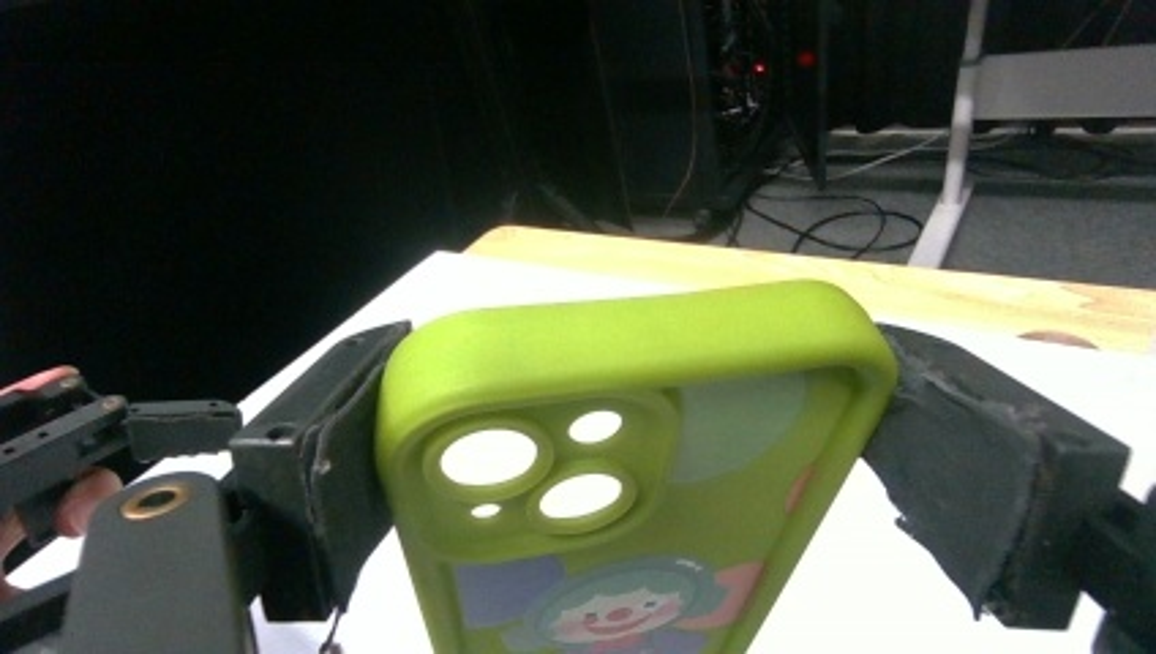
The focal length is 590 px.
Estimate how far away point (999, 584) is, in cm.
7.1
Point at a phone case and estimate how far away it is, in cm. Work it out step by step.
Position in the image: (622, 437)
Edges: (389, 500), (858, 457)
Span in the image = √((858 − 389)² + (500 − 457)²) = 471 px
Physical span ≈ 6.8 cm
Depth = focal length × physical span / span in the image = 590 × 6.8 / 471 = 8.5 cm
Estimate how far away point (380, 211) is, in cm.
133.2
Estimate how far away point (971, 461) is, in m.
0.07
